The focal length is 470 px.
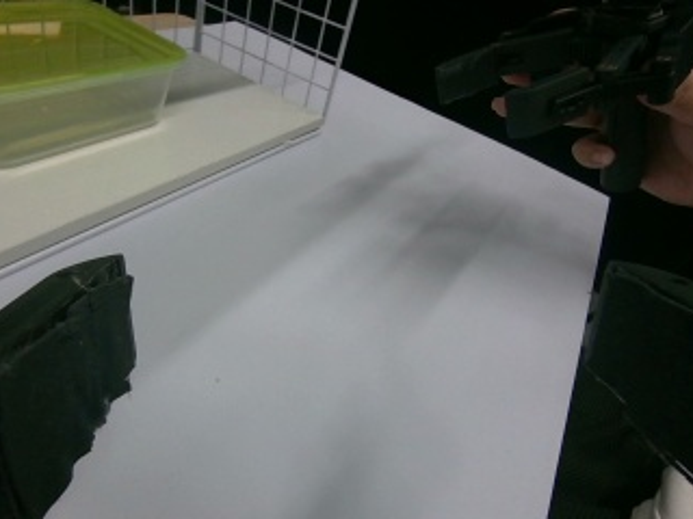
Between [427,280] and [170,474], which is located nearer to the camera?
[170,474]

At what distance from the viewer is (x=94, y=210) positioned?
23.9 cm

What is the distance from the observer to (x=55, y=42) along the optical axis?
1.036 feet

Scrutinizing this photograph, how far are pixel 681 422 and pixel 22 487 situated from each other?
0.09m

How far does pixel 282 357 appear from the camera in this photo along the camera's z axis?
0.731 feet

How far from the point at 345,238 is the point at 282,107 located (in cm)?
16.2

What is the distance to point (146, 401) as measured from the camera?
18.5cm

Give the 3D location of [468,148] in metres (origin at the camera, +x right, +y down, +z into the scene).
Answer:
(0.126, -0.115, 0.495)

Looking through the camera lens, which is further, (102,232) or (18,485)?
(102,232)

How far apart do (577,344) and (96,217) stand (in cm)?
28.9

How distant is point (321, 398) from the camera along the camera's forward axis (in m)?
0.21

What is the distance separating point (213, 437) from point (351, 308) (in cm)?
10.7

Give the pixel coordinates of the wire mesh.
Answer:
[291,42]

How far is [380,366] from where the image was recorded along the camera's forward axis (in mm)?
237

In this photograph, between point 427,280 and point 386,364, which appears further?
point 427,280

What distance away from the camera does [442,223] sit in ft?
1.18

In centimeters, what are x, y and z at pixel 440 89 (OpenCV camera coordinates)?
(6.0, -10.9, 30.6)

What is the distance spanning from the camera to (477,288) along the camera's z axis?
0.31 m
